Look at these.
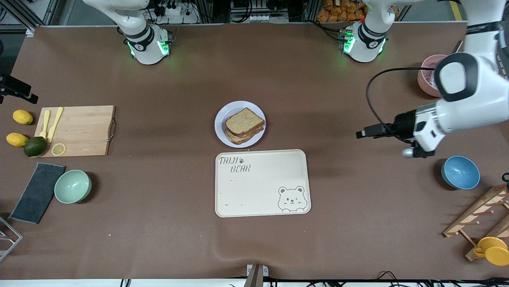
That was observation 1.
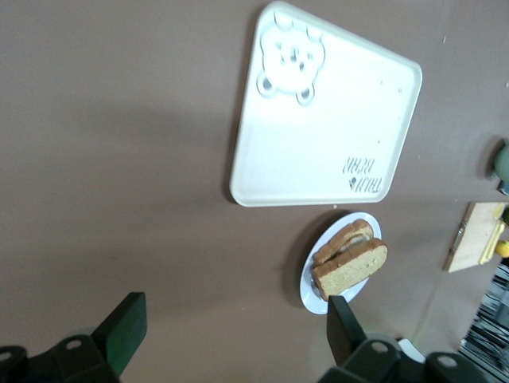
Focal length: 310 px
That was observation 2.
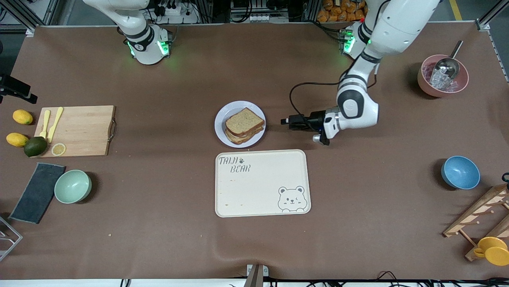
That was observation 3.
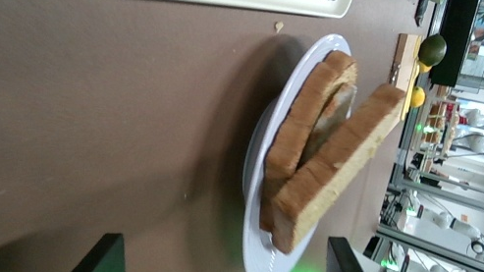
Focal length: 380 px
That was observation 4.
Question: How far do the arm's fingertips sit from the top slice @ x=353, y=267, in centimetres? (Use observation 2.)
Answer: It's 42.5 centimeters.

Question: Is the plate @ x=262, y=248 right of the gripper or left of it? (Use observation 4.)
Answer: My answer: right.

